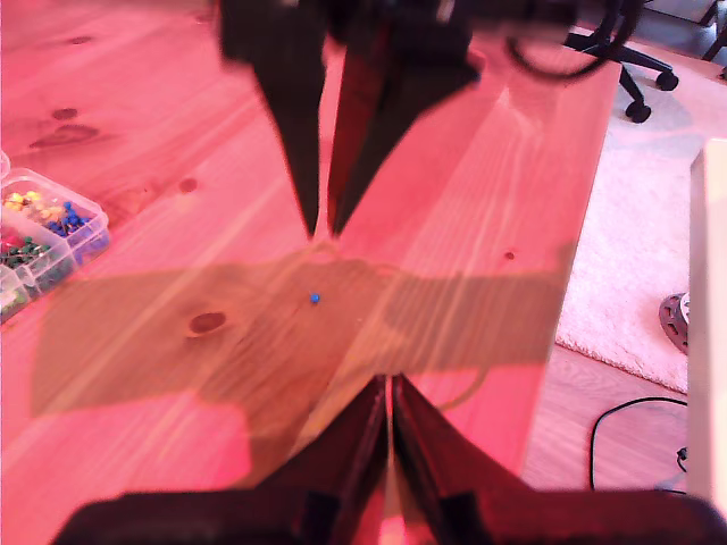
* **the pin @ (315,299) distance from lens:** 9.9 in
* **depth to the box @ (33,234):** 9.6 in
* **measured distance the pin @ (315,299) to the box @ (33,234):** 5.3 in
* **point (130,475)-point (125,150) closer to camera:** point (130,475)
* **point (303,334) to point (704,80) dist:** 96.2 in
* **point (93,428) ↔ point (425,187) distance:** 8.7 in
